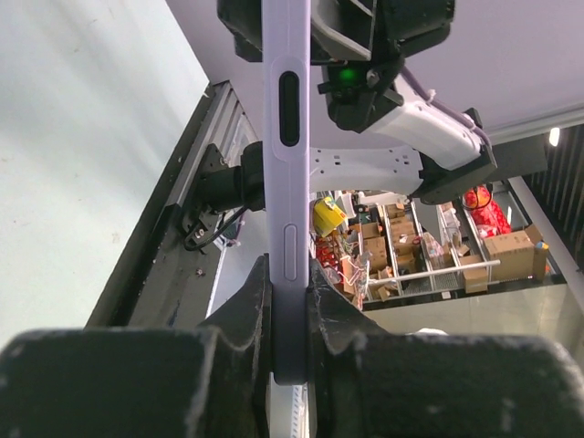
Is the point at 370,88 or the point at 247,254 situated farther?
the point at 247,254

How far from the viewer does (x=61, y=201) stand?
324 millimetres

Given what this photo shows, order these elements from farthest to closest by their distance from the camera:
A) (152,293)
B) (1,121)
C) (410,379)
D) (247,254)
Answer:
(247,254), (152,293), (1,121), (410,379)

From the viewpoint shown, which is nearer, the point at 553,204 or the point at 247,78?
the point at 247,78

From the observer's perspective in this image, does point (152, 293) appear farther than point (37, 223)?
Yes

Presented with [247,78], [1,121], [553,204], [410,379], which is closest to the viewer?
[410,379]

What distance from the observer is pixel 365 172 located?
49.9 centimetres

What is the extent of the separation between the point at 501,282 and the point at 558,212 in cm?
114.5

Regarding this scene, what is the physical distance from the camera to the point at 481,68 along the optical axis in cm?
71.7

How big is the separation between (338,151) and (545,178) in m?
5.175

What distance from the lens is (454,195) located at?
1.709ft

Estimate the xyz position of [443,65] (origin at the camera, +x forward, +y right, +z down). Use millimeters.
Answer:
(714, 298, -316)

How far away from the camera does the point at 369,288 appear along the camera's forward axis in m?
4.680

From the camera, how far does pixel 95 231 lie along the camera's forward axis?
0.353m

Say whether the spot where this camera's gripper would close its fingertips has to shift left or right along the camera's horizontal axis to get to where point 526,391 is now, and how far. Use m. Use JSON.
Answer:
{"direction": "right", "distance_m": 0.022}

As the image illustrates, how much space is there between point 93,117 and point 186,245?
0.189 metres

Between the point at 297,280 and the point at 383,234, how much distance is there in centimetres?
529.7

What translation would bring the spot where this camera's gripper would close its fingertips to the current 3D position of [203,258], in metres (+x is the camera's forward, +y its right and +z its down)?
(0.368, -0.132, 0.036)

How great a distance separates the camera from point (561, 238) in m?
4.410

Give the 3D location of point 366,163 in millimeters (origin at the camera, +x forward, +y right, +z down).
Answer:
(503, 100, -82)

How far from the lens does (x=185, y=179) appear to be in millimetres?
518

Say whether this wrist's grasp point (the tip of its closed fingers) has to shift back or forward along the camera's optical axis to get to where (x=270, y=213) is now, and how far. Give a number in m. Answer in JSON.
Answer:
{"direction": "back", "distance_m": 0.043}

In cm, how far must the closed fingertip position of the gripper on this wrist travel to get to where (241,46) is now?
13.9

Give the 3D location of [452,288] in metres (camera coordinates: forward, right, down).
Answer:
(4.516, 1.996, 0.855)

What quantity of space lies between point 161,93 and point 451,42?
546 mm

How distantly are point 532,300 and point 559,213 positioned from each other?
1.166m

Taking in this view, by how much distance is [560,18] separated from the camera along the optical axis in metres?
0.647
